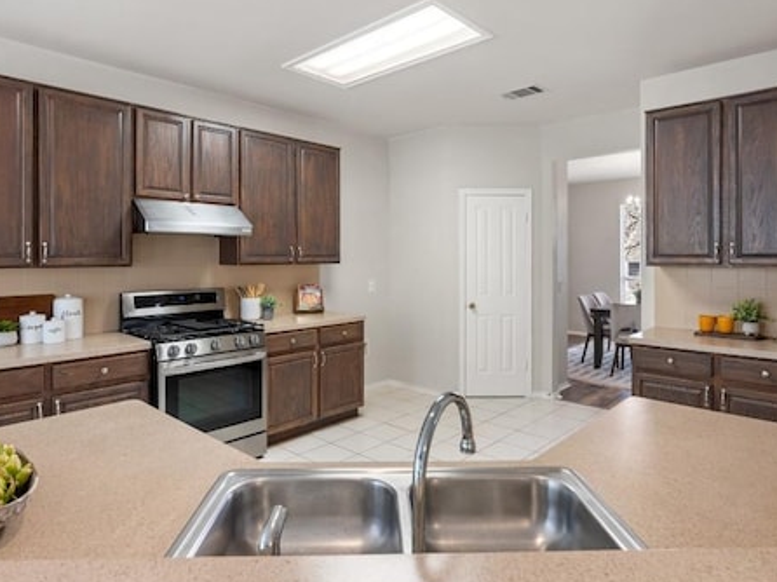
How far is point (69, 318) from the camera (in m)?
3.164
